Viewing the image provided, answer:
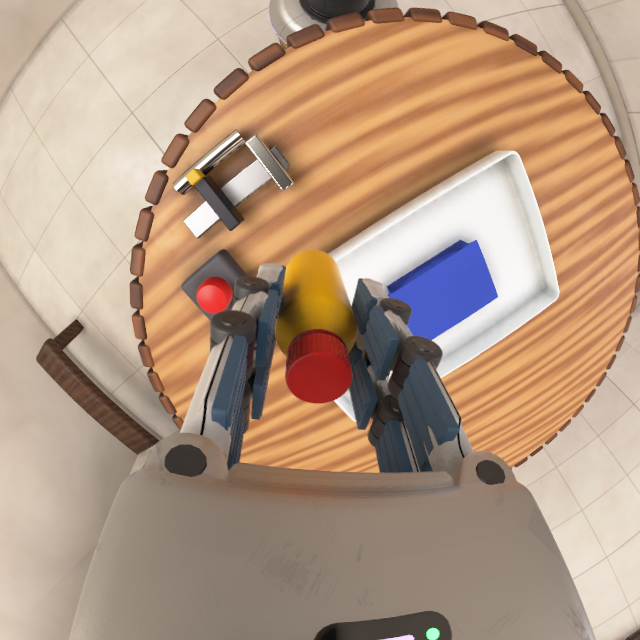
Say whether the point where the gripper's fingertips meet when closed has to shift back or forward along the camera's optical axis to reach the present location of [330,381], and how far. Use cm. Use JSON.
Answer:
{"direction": "back", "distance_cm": 3.3}

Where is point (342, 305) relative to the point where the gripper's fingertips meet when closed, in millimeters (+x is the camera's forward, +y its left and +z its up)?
(-10, -12, 12)

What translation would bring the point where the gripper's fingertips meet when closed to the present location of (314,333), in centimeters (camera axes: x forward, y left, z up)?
(-2.5, 0.0, 0.0)

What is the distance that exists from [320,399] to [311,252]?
114mm

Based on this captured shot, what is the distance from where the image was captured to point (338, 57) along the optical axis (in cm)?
32.5

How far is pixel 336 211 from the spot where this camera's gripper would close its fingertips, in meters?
0.334

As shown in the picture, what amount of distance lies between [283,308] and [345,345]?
35mm

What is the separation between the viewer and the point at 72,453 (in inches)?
42.56

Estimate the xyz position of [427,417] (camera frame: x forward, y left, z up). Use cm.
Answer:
(8.0, -3.0, -2.7)

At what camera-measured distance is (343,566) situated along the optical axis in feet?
0.110

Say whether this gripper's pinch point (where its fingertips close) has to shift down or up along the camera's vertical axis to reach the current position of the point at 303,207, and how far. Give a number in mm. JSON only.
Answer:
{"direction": "up", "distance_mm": 171}

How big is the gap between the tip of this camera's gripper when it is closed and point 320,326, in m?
0.020

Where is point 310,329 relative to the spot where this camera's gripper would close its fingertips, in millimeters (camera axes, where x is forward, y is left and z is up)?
(-20, 2, 1)

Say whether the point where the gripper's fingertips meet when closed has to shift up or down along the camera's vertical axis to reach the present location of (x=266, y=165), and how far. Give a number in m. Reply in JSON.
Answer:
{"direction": "up", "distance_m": 0.205}

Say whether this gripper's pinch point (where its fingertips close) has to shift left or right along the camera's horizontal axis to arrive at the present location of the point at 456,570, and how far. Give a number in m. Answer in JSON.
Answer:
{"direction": "right", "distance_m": 0.023}

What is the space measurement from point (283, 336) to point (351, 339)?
31 mm

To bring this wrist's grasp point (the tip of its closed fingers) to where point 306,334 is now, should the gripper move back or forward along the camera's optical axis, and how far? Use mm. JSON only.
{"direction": "back", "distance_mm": 25}

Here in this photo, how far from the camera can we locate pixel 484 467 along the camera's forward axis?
0.055 metres

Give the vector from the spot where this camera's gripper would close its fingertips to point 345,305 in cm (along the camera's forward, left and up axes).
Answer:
(-0.8, -1.4, 1.2)

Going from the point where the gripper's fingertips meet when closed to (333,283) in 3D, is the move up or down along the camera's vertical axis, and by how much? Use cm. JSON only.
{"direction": "up", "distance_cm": 2.4}
